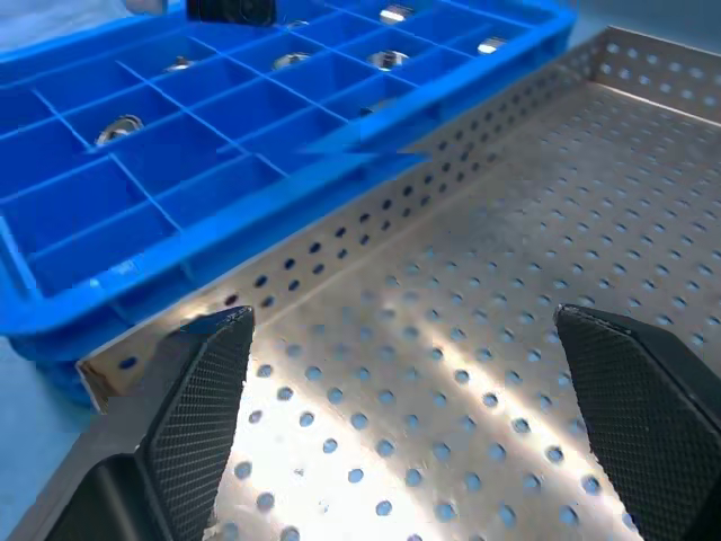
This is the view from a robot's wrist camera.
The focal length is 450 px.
### How far from the surface at x=286, y=373 is the surface at x=532, y=413 in meters? Leave out the unit.
0.111

### How far from the surface at x=643, y=496 is the surface at x=53, y=479 in meters? Leave out the unit.
0.086

### How far from the surface at x=536, y=54 is the surface at x=187, y=100 in meters? Leave out the unit.
0.255

### The surface at x=270, y=271 or the surface at x=536, y=54: which one is nearer the camera?
surface at x=270, y=271

### Which of the surface at x=532, y=413 and the surface at x=643, y=496 is the camera farther from?
surface at x=532, y=413

### Where along the depth axis is the surface at x=286, y=373, counting from the camera in meters? Leave out the unit.
0.209

### Can you tell how far the surface at x=53, y=479 is from the camera in meters? Leave out the unit.
0.054

### What's the depth of the surface at x=187, y=100 in this frame in meters? Leave out the unit.
0.324

